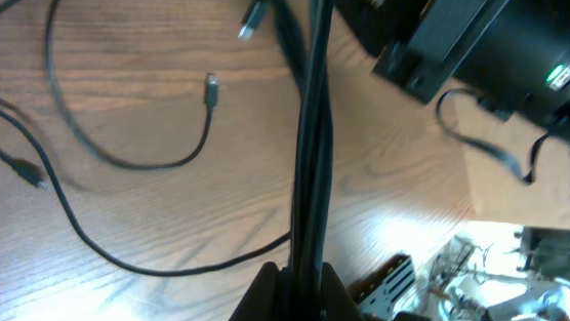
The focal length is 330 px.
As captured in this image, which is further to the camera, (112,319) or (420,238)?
(420,238)

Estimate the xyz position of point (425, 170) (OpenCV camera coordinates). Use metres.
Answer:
(0.324, 0.024, 0.750)

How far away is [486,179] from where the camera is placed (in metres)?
0.860

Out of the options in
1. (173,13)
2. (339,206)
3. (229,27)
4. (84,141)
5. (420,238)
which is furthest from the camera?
(420,238)

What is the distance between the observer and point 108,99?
14.29 inches

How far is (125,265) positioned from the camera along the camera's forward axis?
1.194 feet

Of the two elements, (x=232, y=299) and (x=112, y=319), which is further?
(x=232, y=299)

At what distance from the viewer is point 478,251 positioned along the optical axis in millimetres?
2693

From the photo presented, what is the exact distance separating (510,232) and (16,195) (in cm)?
353.5

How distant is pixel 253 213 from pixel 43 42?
30.0 cm

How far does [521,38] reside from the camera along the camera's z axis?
131 mm

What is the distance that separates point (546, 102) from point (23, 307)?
1.391 feet

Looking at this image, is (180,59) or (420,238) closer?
(180,59)

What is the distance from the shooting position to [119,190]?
36.5 cm

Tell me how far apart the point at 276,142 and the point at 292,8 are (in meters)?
0.218

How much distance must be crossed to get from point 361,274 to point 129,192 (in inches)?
16.50

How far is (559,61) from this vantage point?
130mm

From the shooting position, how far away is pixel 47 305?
1.053 feet

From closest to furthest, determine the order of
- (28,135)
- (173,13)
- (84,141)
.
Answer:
(28,135) < (84,141) < (173,13)

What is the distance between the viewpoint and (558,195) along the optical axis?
0.753m

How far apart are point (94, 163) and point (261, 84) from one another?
241 millimetres

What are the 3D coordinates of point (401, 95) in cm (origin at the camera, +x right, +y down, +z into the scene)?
(25.1, -13.9, 70.9)

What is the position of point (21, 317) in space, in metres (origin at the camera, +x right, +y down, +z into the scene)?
(-0.240, 0.143, 0.309)
